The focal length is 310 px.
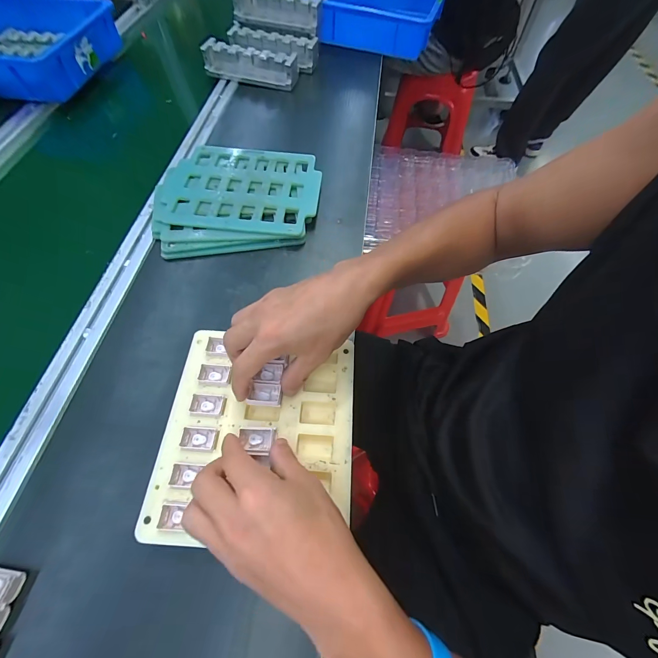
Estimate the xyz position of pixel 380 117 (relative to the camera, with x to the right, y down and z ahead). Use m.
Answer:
(0.338, -1.398, 2.047)

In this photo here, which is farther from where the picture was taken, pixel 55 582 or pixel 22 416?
pixel 22 416

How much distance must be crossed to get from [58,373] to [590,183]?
21.23 inches

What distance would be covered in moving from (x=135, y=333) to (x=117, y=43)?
2.618 ft

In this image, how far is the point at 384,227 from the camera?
77.6 centimetres

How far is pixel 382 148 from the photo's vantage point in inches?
33.73

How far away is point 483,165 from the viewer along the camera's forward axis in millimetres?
859

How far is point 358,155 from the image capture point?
56.6 centimetres

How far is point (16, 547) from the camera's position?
27.1cm

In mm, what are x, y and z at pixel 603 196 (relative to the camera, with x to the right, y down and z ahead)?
(210, -102, 238)

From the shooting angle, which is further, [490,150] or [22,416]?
[490,150]

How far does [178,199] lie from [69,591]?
1.502 feet

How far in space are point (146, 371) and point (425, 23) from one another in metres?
0.89

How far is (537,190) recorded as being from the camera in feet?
0.90

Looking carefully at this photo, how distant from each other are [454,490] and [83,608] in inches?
13.63

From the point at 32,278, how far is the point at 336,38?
101.0 centimetres

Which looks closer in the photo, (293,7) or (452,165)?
(293,7)

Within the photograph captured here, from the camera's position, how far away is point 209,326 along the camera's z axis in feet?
1.27

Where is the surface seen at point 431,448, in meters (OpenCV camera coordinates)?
(0.122, 0.142, 0.370)

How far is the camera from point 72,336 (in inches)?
14.55

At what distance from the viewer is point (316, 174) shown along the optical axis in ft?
1.60

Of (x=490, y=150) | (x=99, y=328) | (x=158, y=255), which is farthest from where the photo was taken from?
(x=490, y=150)

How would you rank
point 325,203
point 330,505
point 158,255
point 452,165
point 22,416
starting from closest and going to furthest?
point 330,505, point 22,416, point 158,255, point 325,203, point 452,165
